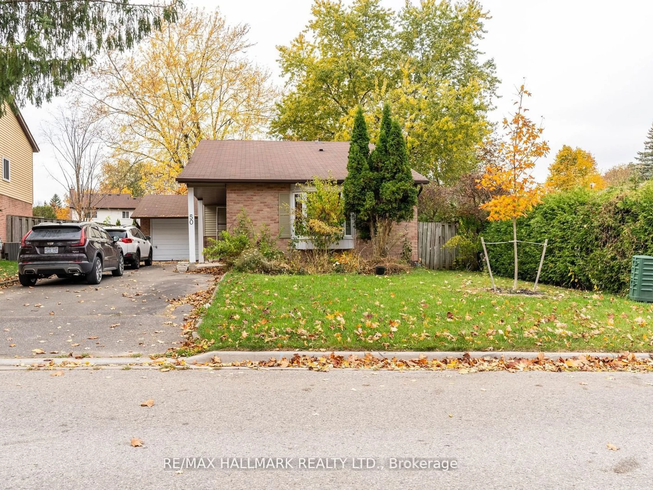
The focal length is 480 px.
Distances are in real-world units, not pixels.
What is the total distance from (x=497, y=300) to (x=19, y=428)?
8599mm

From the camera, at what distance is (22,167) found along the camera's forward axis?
84.0 ft

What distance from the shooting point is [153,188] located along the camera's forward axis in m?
37.2

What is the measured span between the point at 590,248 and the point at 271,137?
25.1 m

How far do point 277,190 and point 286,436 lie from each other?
14.2 m

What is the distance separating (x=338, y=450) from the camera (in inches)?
143

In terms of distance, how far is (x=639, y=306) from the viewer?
31.7 ft

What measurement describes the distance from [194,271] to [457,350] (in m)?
11.9

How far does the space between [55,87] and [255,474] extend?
11.8m

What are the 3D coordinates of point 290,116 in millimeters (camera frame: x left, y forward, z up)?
(2323, 31392, 8355)

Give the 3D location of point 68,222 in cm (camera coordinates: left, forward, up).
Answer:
(703, 1294, 62)

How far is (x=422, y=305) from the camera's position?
9152 mm

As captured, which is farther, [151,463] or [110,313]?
[110,313]

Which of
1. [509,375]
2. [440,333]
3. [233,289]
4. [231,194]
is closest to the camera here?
[509,375]

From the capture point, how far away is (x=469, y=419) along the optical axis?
4.35m

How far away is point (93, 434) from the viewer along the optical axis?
12.6 ft

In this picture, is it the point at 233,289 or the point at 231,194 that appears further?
the point at 231,194

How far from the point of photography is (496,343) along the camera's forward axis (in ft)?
22.9

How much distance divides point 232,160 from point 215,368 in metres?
13.9

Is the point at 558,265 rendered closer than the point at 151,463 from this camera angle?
No

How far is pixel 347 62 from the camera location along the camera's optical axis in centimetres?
3109

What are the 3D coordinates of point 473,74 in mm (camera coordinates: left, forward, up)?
(-9926, 33040, 11524)

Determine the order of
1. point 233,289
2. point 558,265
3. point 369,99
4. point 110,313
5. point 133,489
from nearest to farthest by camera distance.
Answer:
point 133,489
point 110,313
point 233,289
point 558,265
point 369,99
